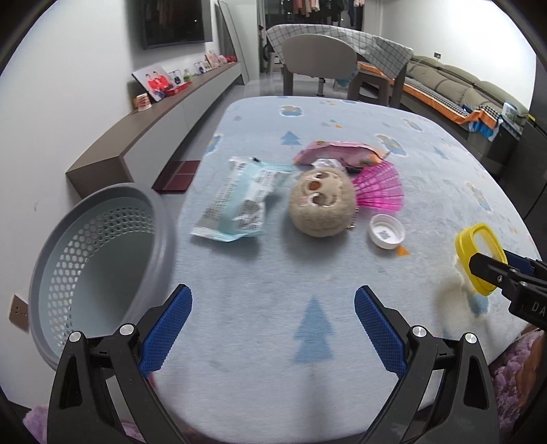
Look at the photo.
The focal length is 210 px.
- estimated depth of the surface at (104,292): 29 cm
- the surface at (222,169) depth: 28 cm
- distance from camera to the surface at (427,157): 32 cm
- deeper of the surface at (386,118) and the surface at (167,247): The surface at (386,118)
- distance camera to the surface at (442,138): 41 cm
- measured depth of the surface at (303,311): 16 cm
